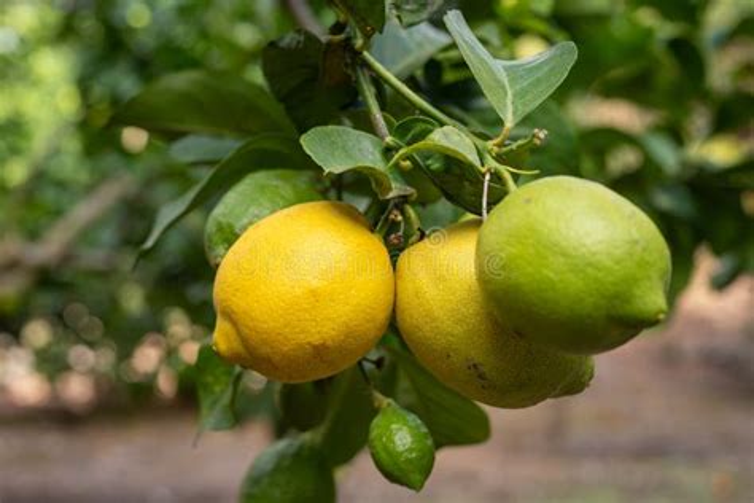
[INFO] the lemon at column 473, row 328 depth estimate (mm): 521
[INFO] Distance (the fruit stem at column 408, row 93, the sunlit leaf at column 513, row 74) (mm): 42
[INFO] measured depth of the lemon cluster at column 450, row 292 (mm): 525
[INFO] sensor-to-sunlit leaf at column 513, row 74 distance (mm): 577
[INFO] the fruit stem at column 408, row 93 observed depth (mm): 591
